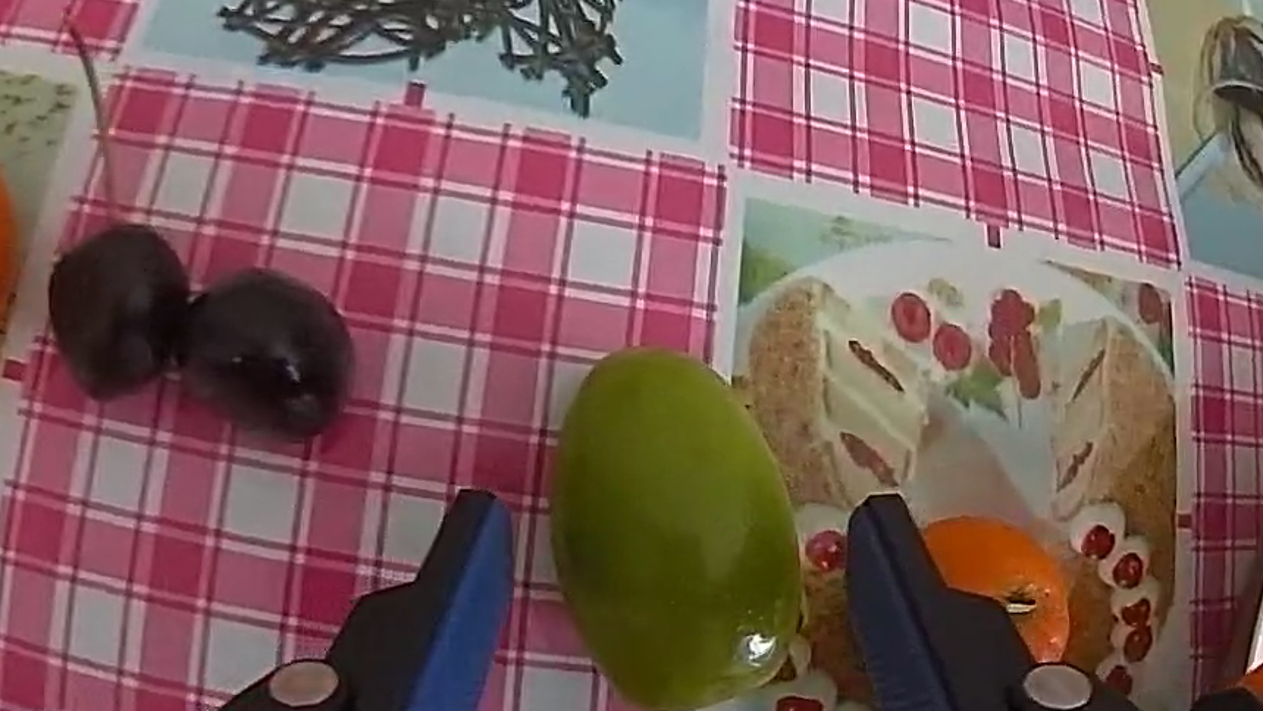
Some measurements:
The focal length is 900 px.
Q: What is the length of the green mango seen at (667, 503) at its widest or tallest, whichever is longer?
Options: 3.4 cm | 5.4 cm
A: 5.4 cm
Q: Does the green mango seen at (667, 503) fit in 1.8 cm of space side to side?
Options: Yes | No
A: No
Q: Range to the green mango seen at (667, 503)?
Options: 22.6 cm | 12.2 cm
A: 12.2 cm
